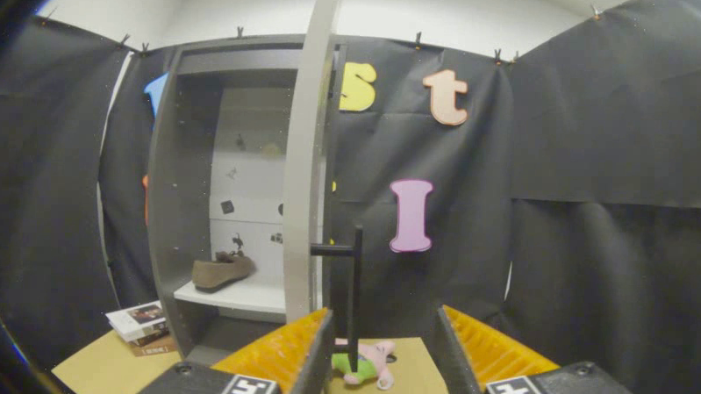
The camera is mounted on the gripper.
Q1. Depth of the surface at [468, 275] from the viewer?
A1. 38.7 cm

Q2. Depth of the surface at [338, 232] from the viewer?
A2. 40.9 cm

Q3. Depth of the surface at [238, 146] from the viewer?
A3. 29.3 cm

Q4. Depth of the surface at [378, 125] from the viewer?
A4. 40.2 cm

